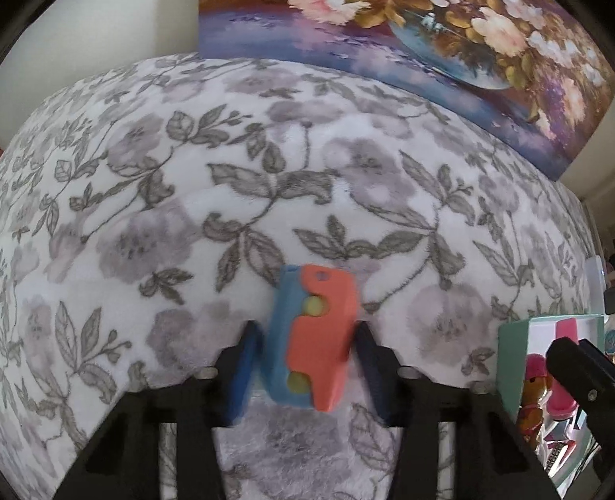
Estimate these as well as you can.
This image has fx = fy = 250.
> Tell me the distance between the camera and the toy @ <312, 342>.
4.1 inches
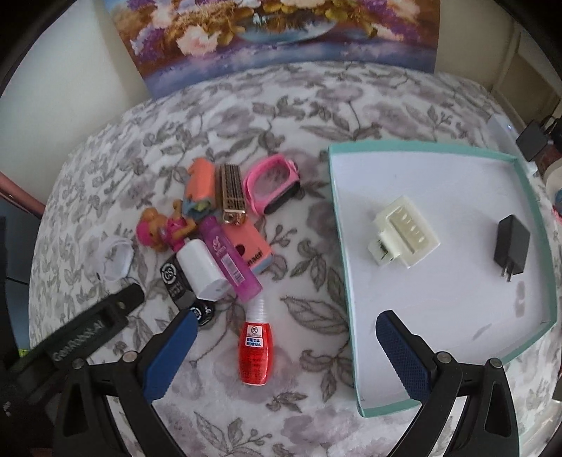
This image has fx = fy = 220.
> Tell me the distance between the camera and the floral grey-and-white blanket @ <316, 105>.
9.4 inches
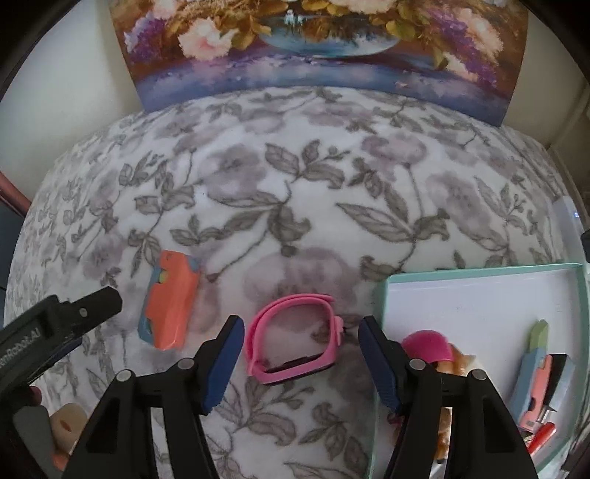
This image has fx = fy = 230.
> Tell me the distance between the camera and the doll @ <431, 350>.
3.6 inches
